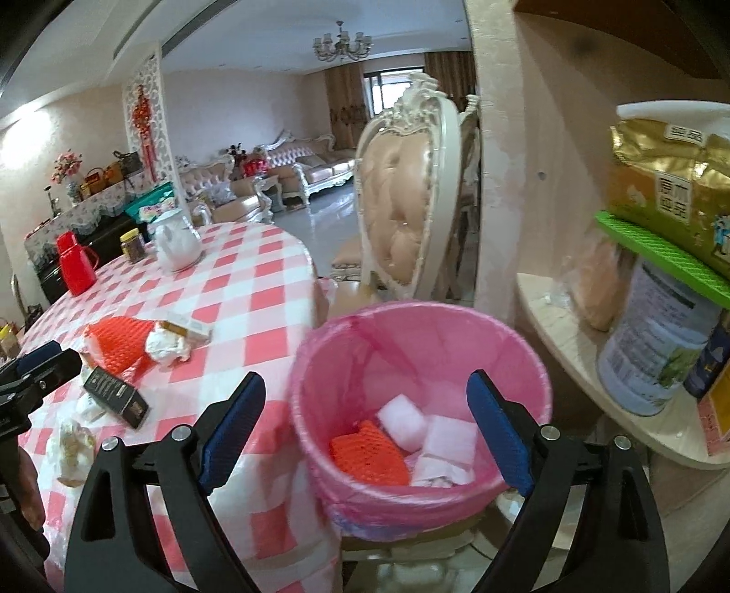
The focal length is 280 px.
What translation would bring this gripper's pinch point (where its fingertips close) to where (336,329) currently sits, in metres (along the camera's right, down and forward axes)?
(-0.036, -0.005, 0.179)

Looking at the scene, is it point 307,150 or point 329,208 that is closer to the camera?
point 329,208

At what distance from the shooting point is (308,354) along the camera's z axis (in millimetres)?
276

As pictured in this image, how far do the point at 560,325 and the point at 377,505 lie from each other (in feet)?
0.823

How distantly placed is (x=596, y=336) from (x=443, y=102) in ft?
1.495

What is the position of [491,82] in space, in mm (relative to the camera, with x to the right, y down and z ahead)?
(152, -270, 244)

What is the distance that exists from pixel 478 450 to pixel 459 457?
58 millimetres

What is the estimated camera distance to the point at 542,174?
0.264 m

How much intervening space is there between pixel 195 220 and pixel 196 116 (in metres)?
1.823

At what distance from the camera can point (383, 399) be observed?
389 mm

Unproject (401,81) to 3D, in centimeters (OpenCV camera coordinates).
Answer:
(64.6, -424.4, 419.4)

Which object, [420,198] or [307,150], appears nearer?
[420,198]

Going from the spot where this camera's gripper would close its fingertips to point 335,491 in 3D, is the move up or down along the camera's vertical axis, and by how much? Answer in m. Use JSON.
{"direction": "down", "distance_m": 0.102}

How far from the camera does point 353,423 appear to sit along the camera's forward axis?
1.211 feet

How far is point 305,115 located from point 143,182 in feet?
12.216

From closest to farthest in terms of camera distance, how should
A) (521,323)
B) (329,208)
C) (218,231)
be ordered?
(521,323) < (218,231) < (329,208)

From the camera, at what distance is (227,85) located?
2887 mm

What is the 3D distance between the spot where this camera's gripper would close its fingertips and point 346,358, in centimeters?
19.7

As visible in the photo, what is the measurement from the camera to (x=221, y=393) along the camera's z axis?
0.866ft

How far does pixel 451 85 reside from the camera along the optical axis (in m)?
3.648

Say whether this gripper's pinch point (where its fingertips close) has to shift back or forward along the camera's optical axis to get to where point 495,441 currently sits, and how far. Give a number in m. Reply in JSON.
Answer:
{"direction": "back", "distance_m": 0.048}

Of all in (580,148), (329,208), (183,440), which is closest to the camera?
(183,440)

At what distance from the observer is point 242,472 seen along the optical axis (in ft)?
0.628

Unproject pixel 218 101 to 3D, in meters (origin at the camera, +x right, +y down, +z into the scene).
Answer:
(-2.168, -2.883, 2.879)

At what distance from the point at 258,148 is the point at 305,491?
453.0 centimetres

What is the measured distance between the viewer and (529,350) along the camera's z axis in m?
0.247

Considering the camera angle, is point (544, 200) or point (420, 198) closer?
point (544, 200)
